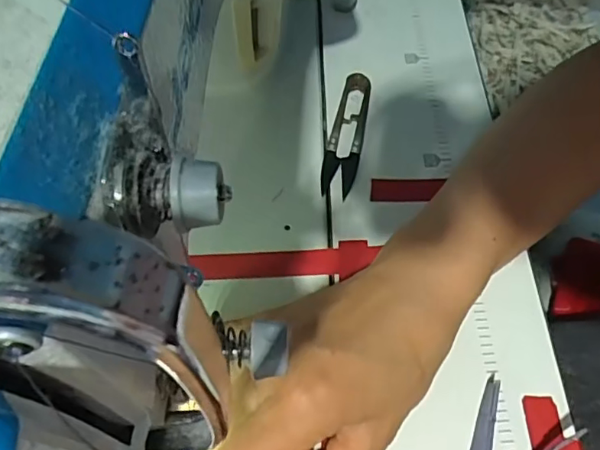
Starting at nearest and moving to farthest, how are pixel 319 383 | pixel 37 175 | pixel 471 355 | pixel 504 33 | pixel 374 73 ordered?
pixel 37 175, pixel 319 383, pixel 471 355, pixel 374 73, pixel 504 33

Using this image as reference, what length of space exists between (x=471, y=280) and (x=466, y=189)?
6.2 centimetres

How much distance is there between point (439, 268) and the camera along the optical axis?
0.240 meters

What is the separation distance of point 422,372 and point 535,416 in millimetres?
88

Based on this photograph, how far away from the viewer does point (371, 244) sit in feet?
1.055

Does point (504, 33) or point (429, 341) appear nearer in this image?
point (429, 341)

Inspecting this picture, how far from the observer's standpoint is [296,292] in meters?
0.306

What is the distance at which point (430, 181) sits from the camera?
344 mm

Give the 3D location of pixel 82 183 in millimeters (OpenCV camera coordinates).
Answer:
(-38, -7, 98)

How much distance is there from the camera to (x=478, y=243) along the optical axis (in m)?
0.251

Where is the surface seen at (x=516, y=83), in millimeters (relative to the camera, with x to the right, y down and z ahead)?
(333, -218, 784)

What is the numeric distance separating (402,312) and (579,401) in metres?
0.284

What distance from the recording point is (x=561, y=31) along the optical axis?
84.6 centimetres

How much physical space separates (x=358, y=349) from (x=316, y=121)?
20.2 cm

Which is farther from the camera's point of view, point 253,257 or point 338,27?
point 338,27

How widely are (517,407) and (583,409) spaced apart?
0.639 ft

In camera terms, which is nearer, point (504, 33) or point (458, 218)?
point (458, 218)

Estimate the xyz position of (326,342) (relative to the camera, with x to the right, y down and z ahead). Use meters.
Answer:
(0.011, 0.048, 0.218)

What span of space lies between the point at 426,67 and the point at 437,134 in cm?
6.6

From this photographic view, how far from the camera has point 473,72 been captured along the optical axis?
38.8 cm

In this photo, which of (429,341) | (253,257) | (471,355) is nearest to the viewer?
(429,341)

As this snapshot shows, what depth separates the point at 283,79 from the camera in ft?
1.271

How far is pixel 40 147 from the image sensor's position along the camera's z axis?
9.3 centimetres
